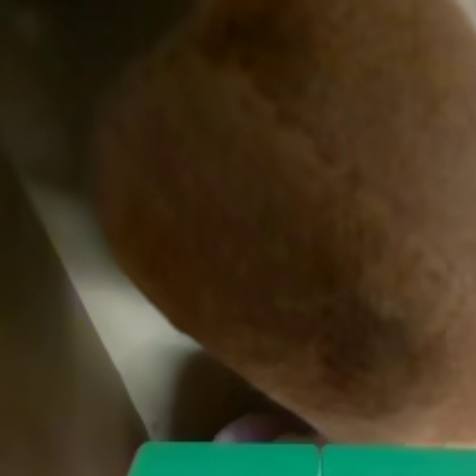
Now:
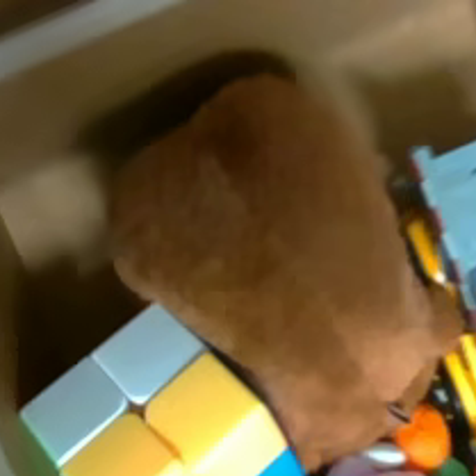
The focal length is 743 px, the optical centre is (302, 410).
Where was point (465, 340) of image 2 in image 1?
out of view
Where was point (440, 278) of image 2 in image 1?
out of view
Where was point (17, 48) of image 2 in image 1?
out of view
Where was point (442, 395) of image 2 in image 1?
out of view
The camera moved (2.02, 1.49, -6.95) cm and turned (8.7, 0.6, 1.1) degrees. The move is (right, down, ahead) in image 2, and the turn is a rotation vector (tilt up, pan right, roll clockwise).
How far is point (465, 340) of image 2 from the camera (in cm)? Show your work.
Same point in image 1: out of view, so can't triangulate
Depth by eye ≈ 22.1 cm
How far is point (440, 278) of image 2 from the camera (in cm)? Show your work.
Same point in image 1: out of view, so can't triangulate
Depth by eye ≈ 22.4 cm
